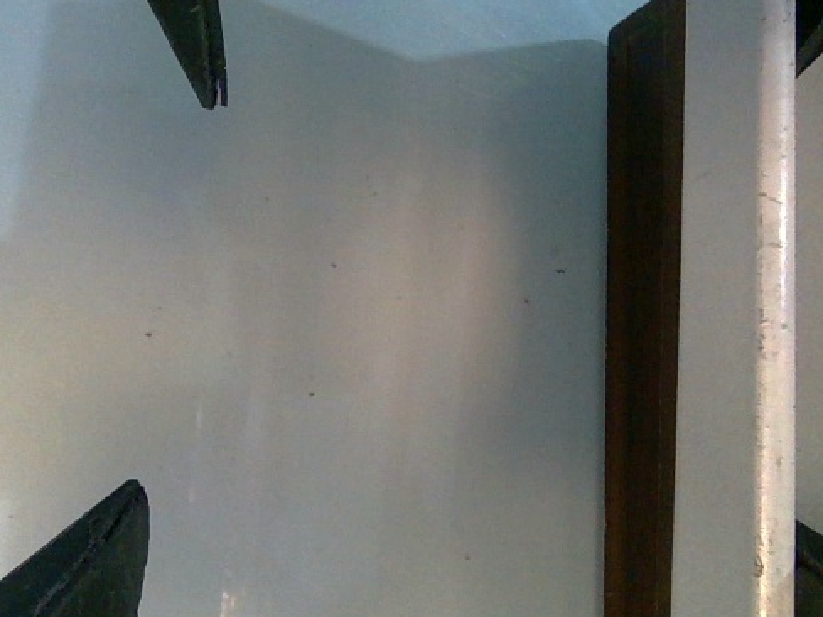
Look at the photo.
(1) Should the jaws be shifted right to match up with the handle at (x=729, y=363)? Yes or no?
Solution: yes
(2) My camera shows the handle at (x=729, y=363); should I move up or down in this frame to point straight at it?
Solution: up
(3) What is the distance between the camera and the handle at (x=729, y=363)?
Solution: 8.0 cm
